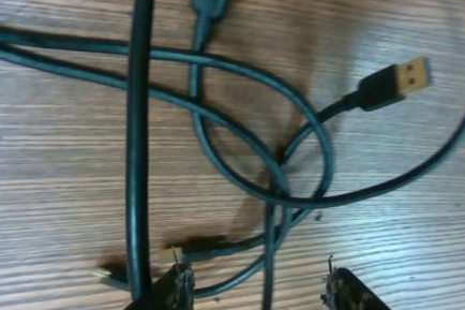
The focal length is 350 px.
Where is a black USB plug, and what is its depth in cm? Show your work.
Location: (386, 88)
Opposite edges: (346, 101), (429, 71)
Size in pixels = sqrt((429 - 346)**2 + (101 - 71)**2) = 88 px
True size ~ 3.9 cm
Depth = focal length * true size / size in pixels = 350 * 3.9 / 88 = 15.5 cm
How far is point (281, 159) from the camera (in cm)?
18.8
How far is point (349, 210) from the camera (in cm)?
21.8
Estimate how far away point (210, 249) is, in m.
0.19
